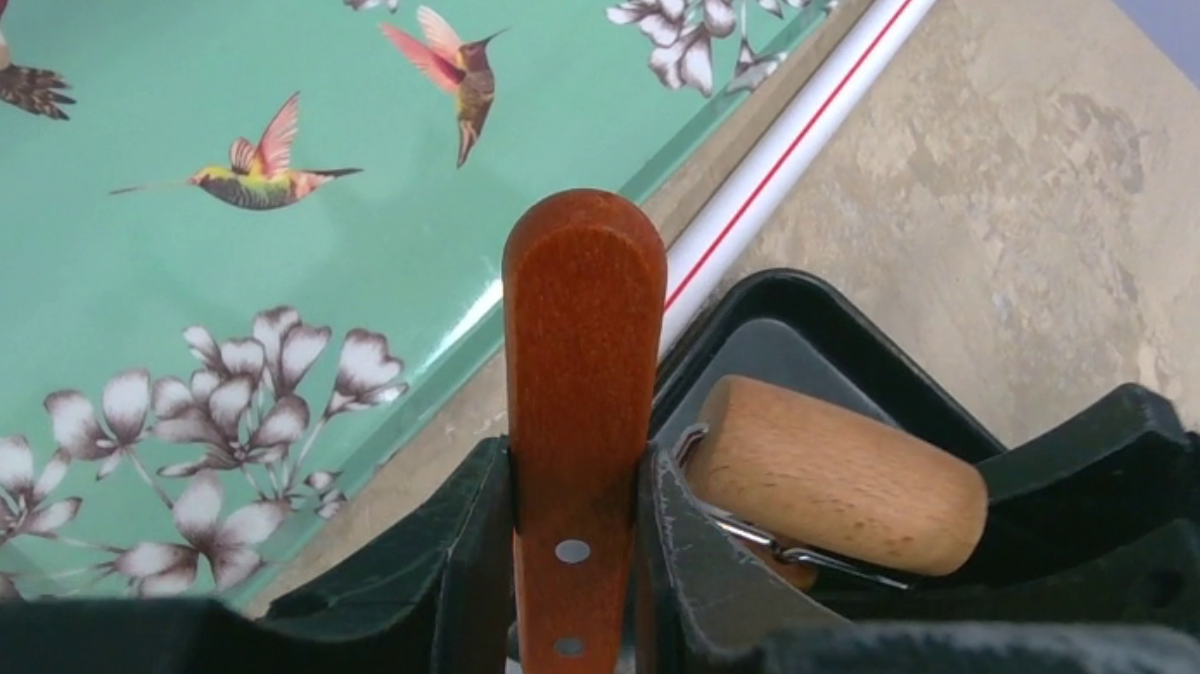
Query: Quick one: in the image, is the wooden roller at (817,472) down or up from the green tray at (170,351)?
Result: down
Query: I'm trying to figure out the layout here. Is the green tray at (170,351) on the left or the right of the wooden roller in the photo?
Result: left
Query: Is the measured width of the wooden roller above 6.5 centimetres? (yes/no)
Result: no
